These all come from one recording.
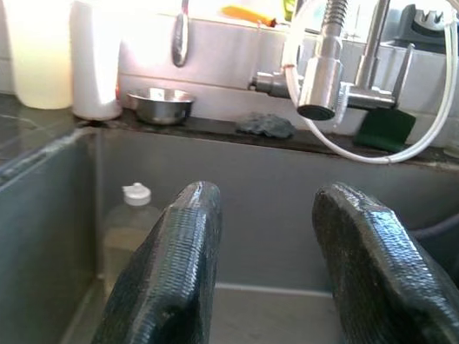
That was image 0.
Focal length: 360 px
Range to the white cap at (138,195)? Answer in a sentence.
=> The estimated depth of the white cap at (138,195) from the camera is 396 millimeters.
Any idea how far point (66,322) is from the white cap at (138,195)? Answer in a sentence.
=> The straight-line distance between point (66,322) and the white cap at (138,195) is 157 millimeters.
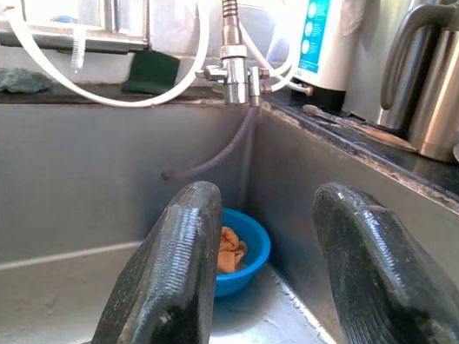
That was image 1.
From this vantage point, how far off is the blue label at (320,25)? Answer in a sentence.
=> The blue label at (320,25) has a depth from the camera of 465 millimeters.
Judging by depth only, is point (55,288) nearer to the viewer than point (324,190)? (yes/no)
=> no
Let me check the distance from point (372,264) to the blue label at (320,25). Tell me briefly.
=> Straight-line distance, point (372,264) to the blue label at (320,25): 465 millimeters.
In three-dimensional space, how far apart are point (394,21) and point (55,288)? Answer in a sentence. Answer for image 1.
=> Between point (394,21) and point (55,288), the distance is 511 millimeters.
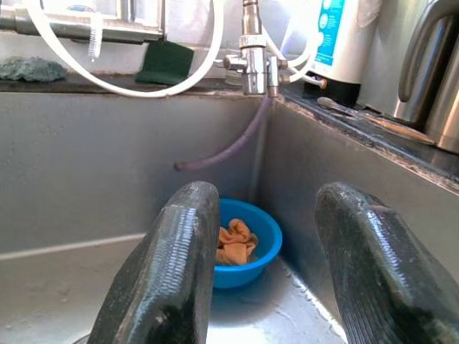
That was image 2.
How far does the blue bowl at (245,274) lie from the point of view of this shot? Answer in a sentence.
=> The z-distance from the camera to the blue bowl at (245,274) is 437 millimeters.
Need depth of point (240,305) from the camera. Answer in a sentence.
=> The range from the camera to point (240,305) is 435 millimeters.
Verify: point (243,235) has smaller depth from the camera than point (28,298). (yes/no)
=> no
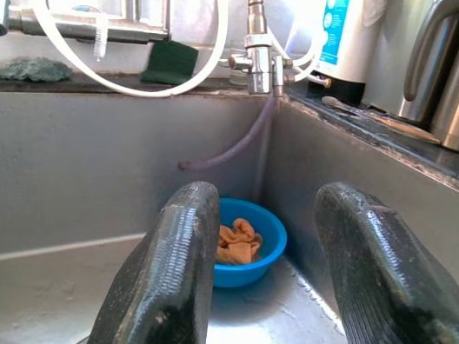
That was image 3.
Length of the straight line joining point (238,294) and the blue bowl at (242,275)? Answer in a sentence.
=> The vector from point (238,294) to the blue bowl at (242,275) has a length of 30 millimeters.
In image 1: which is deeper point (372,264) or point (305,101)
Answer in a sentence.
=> Of point (372,264) and point (305,101), the more remote from the camera is point (305,101).
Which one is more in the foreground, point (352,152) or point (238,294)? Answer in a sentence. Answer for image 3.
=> Comparing point (352,152) and point (238,294), the smaller distance from the camera belongs to point (352,152).
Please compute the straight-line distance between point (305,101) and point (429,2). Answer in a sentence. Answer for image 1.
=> Measured point to point, point (305,101) and point (429,2) are 195 millimeters apart.
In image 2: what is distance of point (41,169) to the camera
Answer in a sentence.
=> Point (41,169) is at a depth of 427 millimeters.
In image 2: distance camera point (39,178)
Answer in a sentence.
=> From where the picture was taken, point (39,178) is about 431 millimeters away.
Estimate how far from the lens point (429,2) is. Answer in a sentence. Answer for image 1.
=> Along the camera's viewing axis, point (429,2) is 343 millimeters out.
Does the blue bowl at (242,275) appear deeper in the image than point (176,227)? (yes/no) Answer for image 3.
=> yes
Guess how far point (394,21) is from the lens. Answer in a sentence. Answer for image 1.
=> The camera is separated from point (394,21) by 375 millimeters.
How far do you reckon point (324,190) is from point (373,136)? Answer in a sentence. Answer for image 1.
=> The Euclidean distance from point (324,190) to point (373,136) measures 319 millimeters.
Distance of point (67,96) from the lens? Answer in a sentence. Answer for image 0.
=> The range from the camera to point (67,96) is 426 millimeters.
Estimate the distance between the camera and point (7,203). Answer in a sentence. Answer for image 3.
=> The z-distance from the camera to point (7,203) is 429 millimeters.
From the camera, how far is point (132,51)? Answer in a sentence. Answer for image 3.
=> From where the picture was taken, point (132,51) is about 451 millimeters away.
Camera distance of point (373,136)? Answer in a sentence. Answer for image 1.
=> Seen from the camera, point (373,136) lies at a depth of 384 millimeters.
